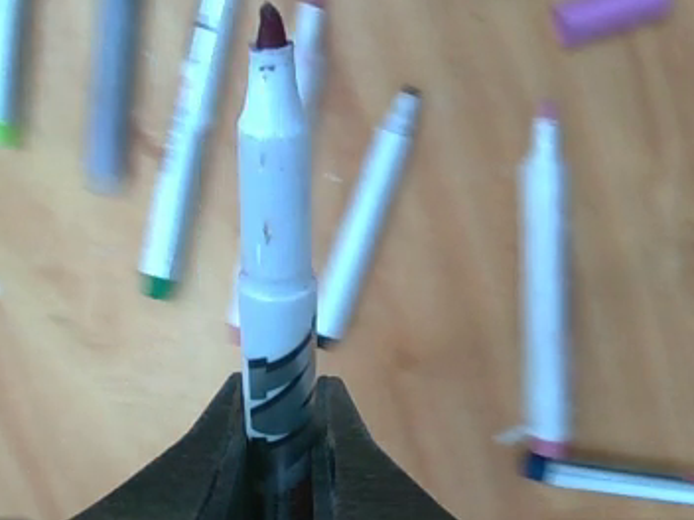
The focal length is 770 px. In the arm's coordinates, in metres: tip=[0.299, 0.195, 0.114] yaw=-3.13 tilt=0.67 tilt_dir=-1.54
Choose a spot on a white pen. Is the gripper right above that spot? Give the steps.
White pen: at (176, 190)
Where the gripper would land: (307, 293)
Gap right in the picture ≈ -0.040 m
Gap up in the picture ≈ 0.033 m
Picture right, in the arm's axes = (cos(yaw), sin(yaw)) = (cos(-3.13), sin(-3.13)) = (-1.000, -0.012)
Picture up, in the arm's axes = (-sin(yaw), cos(yaw)) = (0.012, -1.000)
Move = gap right × picture right + gap up × picture up = -0.040 × (-1.000, -0.012) + 0.033 × (0.012, -1.000) = (0.040, -0.033) m
Goal = tip + move = (0.299, 0.195) + (0.040, -0.033) = (0.339, 0.162) m
Length of the move = √(0.040² + (-0.033)²) = 0.052 m
Lined up (within 0.02 m)? 0.052 ≥ 0.02, so no
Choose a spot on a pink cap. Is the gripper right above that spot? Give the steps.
Pink cap: at (635, 2)
Where the gripper would land: (307, 293)
Gap right in the picture ≈ 0.095 m
Gap up in the picture ≈ 0.088 m
Picture right, in the arm's axes = (cos(yaw), sin(yaw)) = (cos(-3.13), sin(-3.13)) = (-1.000, -0.012)
Picture up, in the arm's axes = (-sin(yaw), cos(yaw)) = (0.012, -1.000)
Move = gap right × picture right + gap up × picture up = 0.095 × (-1.000, -0.012) + 0.088 × (0.012, -1.000) = (-0.094, -0.089) m
Goal = tip + move = (0.299, 0.195) + (-0.094, -0.089) = (0.205, 0.106) m
Length of the move = √((-0.094)² + (-0.089)²) = 0.129 m
Lined up (within 0.02 m)? 0.129 ≥ 0.02, so no
